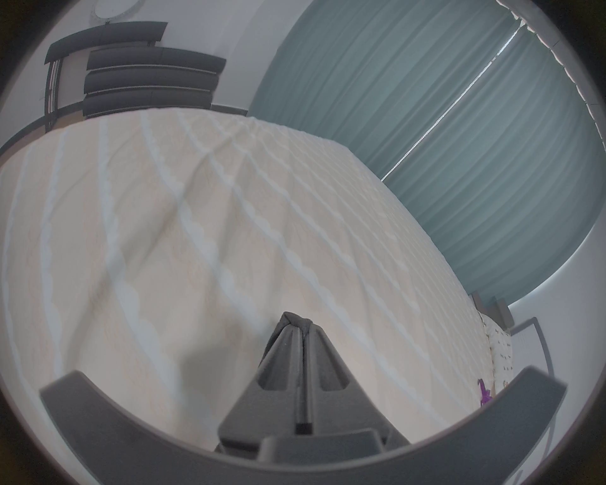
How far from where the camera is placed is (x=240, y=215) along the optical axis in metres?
0.176

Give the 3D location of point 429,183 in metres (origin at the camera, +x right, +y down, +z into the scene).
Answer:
(0.935, -0.428, 0.976)

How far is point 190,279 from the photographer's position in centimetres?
11.2

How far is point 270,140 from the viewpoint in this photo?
354 millimetres

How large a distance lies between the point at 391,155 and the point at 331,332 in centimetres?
133.6

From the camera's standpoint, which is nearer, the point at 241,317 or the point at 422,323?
the point at 241,317

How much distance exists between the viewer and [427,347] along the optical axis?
221 millimetres

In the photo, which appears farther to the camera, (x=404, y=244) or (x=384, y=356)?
(x=404, y=244)

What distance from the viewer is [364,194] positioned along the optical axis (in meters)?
0.487

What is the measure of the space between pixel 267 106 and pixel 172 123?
174.8cm

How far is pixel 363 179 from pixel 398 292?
503mm

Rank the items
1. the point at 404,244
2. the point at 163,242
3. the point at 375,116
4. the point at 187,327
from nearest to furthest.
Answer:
the point at 187,327 → the point at 163,242 → the point at 404,244 → the point at 375,116

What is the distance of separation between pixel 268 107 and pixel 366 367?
207.4 cm

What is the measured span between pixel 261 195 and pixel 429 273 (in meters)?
0.551

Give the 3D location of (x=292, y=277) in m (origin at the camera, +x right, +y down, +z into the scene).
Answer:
(-0.010, 0.036, 0.166)

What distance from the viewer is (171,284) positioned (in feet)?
0.333

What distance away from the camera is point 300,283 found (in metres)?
0.167

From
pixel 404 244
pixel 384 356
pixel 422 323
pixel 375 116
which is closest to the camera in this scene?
pixel 384 356

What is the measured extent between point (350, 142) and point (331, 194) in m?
1.147

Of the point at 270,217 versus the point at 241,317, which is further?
the point at 270,217

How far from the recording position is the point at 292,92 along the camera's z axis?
1.223 metres

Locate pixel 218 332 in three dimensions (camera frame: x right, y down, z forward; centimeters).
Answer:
(-6.1, 6.6, 10.2)

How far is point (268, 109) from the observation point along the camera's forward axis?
1430mm
